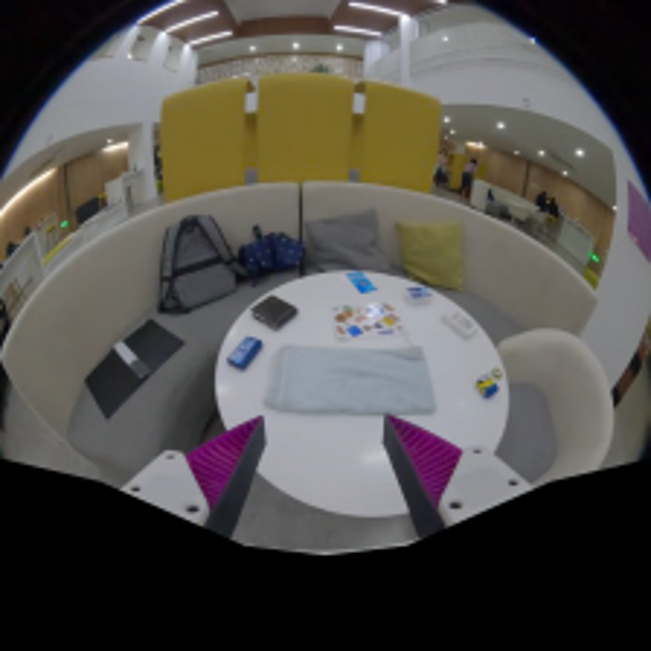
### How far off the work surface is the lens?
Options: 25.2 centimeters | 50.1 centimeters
50.1 centimeters

